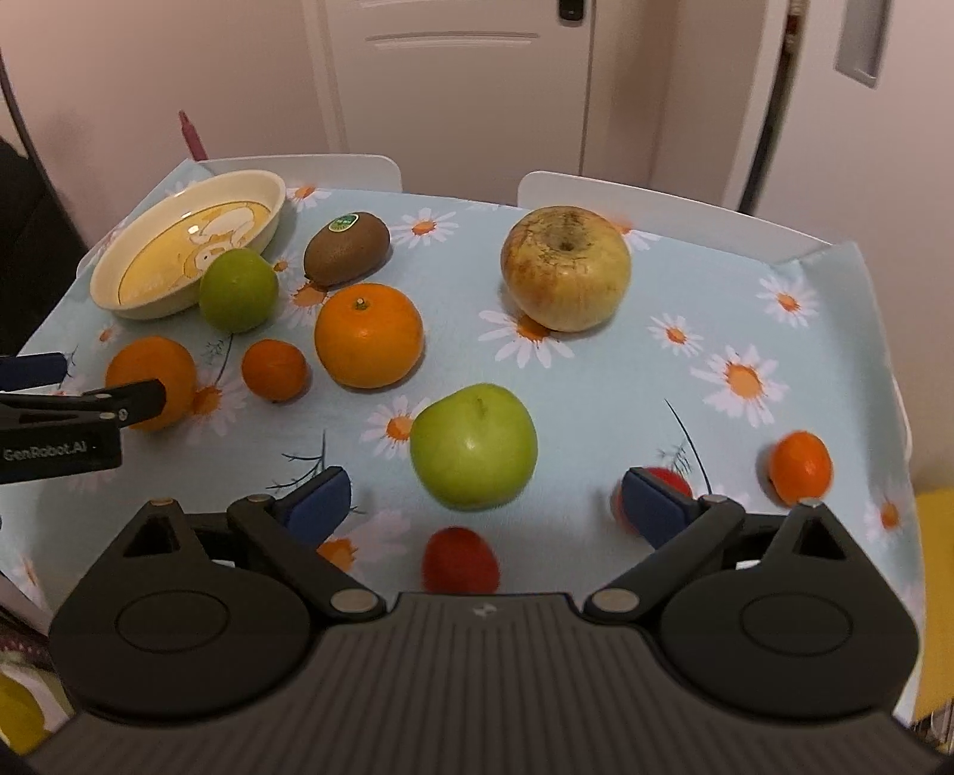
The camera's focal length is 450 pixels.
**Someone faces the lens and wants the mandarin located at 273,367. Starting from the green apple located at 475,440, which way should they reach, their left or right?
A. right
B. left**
A. right

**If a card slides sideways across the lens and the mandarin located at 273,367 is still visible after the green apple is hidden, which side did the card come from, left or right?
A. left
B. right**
B. right

